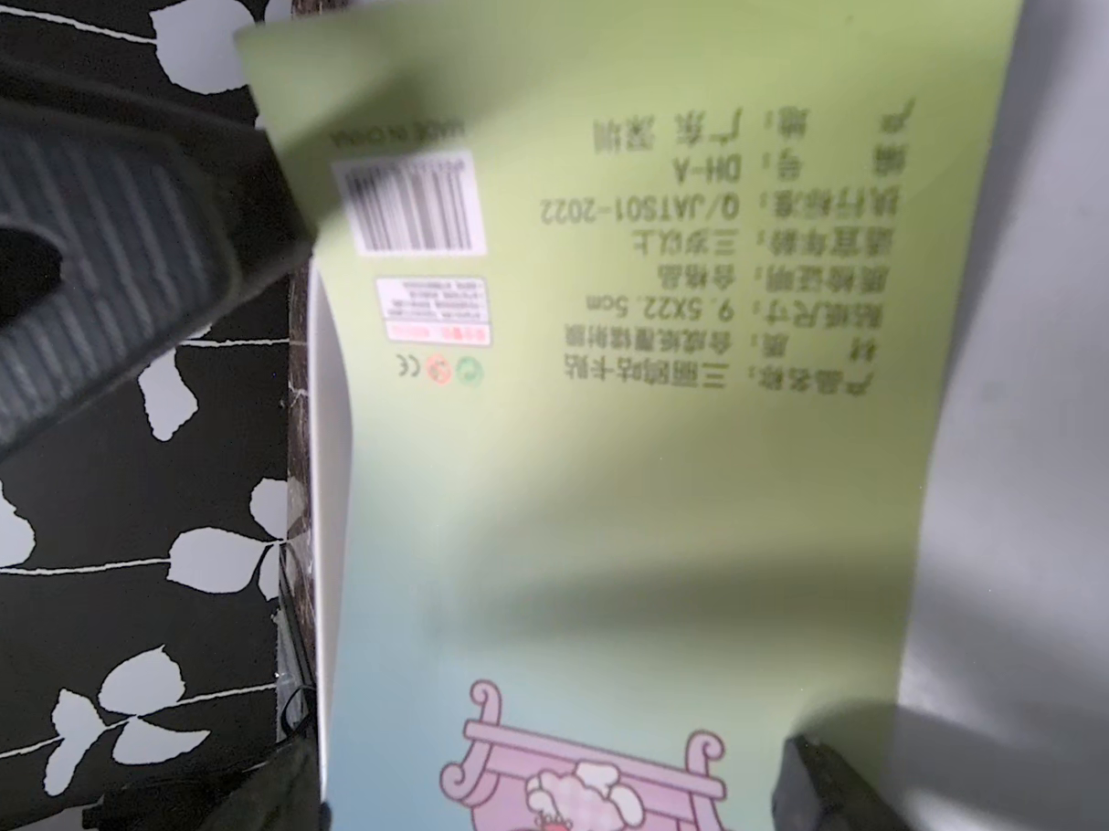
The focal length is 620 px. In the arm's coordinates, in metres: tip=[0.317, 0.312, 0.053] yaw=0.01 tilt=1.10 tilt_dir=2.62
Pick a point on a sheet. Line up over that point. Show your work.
Sheet: at (627, 423)
Where the gripper would land: (551, 768)
Gap right in the picture ~ 0.016 m
Gap up in the picture ~ 0.050 m
Picture right, in the arm's axes = (cos(yaw), sin(yaw)) = (cos(0.01), sin(0.01)) = (1.000, 0.010)
Picture up, in the arm's axes = (-sin(yaw), cos(yaw)) = (-0.010, 1.000)
Move = gap right * picture right + gap up * picture up = 0.016 * (1.000, 0.010) + 0.050 * (-0.010, 1.000) = (0.015, 0.050) m
Target = tip + move = (0.317, 0.312) + (0.015, 0.050) = (0.332, 0.362) m
Length of the move = sqrt(0.015**2 + 0.050**2) = 0.052 m
Lined up to begin with (within 0.02 m)? 0.052 >= 0.02, so no
